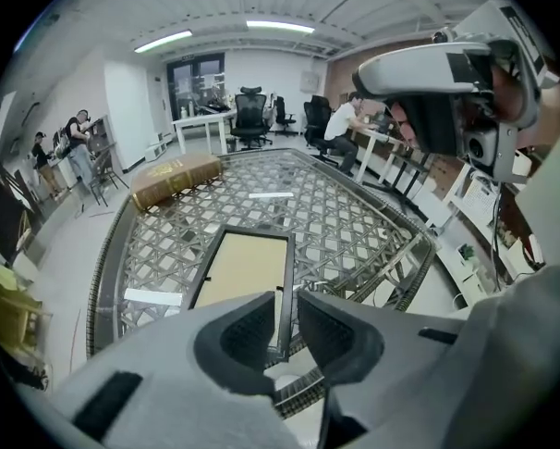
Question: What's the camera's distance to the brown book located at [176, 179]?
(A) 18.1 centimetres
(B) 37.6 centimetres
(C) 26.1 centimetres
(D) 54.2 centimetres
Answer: (C)

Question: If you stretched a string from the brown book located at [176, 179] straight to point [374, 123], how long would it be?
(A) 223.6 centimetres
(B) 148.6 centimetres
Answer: (A)

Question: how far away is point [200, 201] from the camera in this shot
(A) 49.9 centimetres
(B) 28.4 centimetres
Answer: (B)

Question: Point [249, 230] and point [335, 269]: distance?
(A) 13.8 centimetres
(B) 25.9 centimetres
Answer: (A)

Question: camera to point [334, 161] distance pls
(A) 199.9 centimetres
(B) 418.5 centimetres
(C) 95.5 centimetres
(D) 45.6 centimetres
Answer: (A)

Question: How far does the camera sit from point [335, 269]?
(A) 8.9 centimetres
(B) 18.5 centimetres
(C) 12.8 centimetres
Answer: (B)

